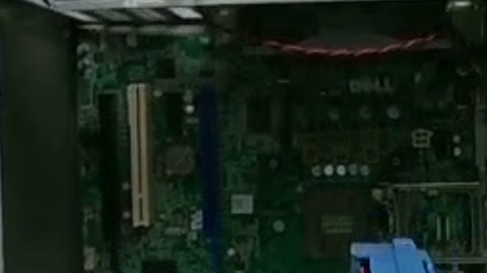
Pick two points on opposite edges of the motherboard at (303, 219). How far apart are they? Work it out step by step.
Actual size ≈ 24.6 cm
Edges: (86, 224), (486, 215)
Apparent size = √((486 - 86)² + (224 - 215)²) = 400 px
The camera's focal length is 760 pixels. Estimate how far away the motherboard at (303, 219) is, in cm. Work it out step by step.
Distance = focal length × actual size / apparent size = 760 × 24.6 / 400 = 46.7 cm
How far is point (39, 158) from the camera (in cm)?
38.6
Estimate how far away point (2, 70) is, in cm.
32.7
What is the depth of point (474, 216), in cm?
46.3
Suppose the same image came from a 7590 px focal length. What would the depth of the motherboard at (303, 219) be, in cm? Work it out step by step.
Distance = focal length × actual size / apparent size = 7590 × 24.6 / 400 = 466.8 cm
